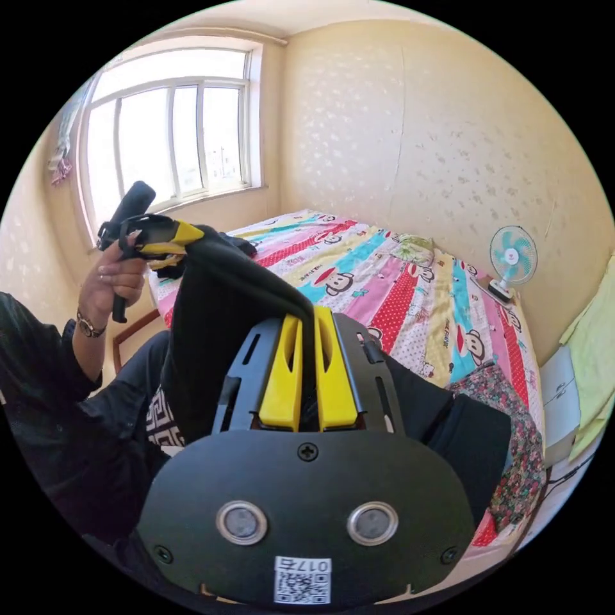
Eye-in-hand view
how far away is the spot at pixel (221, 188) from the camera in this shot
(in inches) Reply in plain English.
Close to 57.0 inches.
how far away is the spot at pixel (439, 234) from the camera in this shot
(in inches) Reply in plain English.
Close to 43.3 inches.
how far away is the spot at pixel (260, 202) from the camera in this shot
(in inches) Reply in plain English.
Close to 67.1 inches.
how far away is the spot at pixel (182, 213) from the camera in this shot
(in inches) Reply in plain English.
Close to 46.4 inches.
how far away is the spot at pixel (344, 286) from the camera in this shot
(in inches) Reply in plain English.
Close to 30.4 inches.
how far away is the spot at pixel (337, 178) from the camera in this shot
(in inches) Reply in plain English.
Close to 54.2 inches.
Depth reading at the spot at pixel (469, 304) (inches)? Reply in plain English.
It's about 27.7 inches away.
